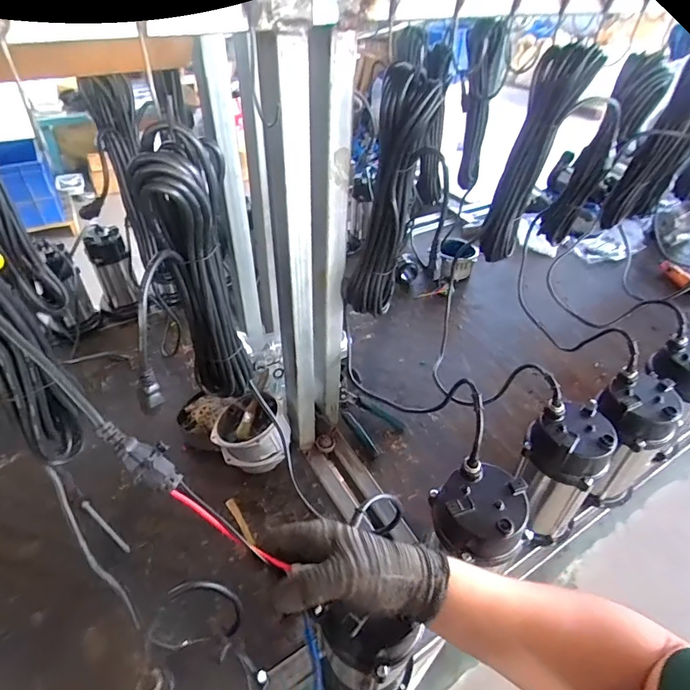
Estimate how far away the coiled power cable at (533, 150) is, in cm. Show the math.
Edge pixels: (582, 42), (480, 251)
Real size ~ 38.4 cm
Size in the image = sqrt((582 - 480)**2 + (251 - 42)**2) = 233 px
Focal length ~ 450 px
Distance = focal length * real size / size in the image = 450 * 38.4 / 233 = 74.2 cm
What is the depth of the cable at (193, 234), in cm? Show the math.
Edge pixels: (174, 126), (210, 393)
Real size ~ 30.5 cm
Size in the image = sqrt((210 - 174)**2 + (393 - 126)**2) = 269 px
Distance = focal length * real size / size in the image = 450 * 30.5 / 269 = 51.0 cm
